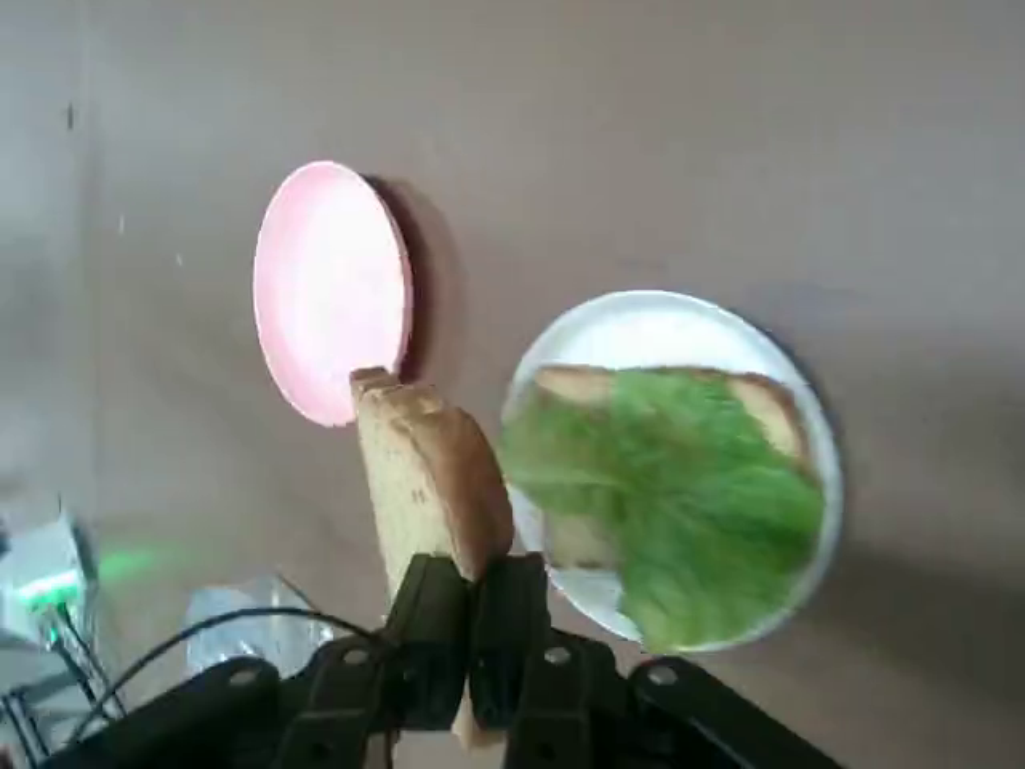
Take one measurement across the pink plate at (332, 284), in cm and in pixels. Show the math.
Actual size: about 19.6 cm
Opposite edges: (332, 162), (332, 425)
Size in pixels = 425 - 162 = 263 px
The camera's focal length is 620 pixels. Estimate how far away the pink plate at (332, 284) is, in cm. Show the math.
Depth = focal length * actual size / size in pixels = 620 * 19.6 / 263 = 46.2 cm
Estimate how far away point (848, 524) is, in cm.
27.6
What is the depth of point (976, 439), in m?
0.242
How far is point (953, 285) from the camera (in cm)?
24.2
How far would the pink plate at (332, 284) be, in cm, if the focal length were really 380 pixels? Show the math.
Depth = focal length * actual size / size in pixels = 380 * 19.6 / 263 = 28.3 cm
